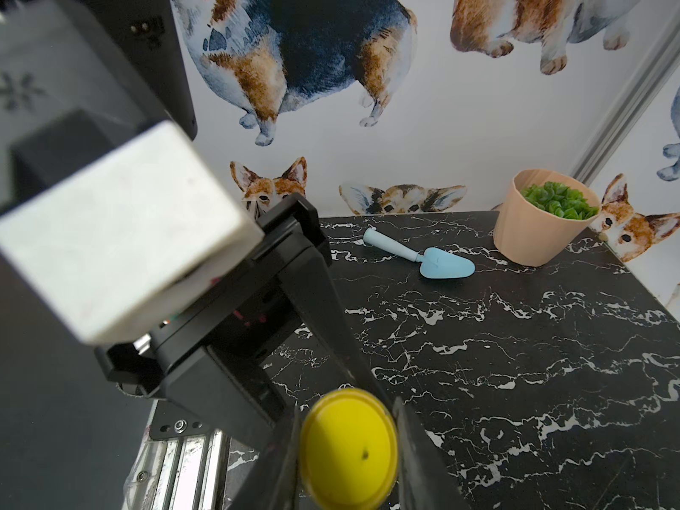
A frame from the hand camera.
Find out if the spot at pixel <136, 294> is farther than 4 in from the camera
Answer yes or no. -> No.
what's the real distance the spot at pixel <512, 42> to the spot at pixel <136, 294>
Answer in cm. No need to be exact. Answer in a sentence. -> The straight-line distance between the spot at pixel <512, 42> and the spot at pixel <136, 294> is 59 cm.
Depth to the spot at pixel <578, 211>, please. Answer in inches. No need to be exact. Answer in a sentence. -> From the lens, the spot at pixel <578, 211> is about 17 in away.
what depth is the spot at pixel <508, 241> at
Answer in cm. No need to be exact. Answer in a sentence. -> From the lens, the spot at pixel <508, 241> is about 49 cm away.
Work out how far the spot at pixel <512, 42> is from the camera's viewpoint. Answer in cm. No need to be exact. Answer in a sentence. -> From where the picture was taken, the spot at pixel <512, 42> is about 44 cm away.
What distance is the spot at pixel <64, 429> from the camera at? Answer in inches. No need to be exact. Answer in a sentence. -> The z-distance from the camera to the spot at pixel <64, 429> is 13 in.
